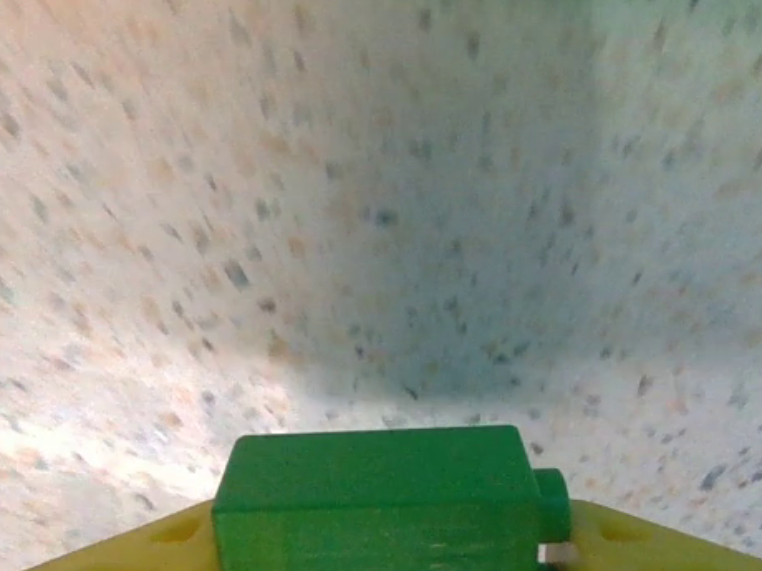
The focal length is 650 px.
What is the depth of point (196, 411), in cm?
12.3
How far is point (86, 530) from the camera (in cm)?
13.1
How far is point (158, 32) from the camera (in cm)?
10.3
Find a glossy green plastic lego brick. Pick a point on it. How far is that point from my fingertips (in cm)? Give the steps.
Where the fingertips would meet: pixel (399, 535), depth ≈ 9.3 cm
Glossy green plastic lego brick: pixel (378, 551), depth ≈ 8.0 cm
Forward = object depth − fingertip depth = 8.0 − 9.3 = -1.3 cm
Right of the fingertips ≈ -0.3 cm
Down from the fingertips ≈ -0.3 cm
Straight-line distance = √(forward² + right² + down²) = √((-1.3)² + (-0.3)² + (-0.3)²) = 1.4 cm
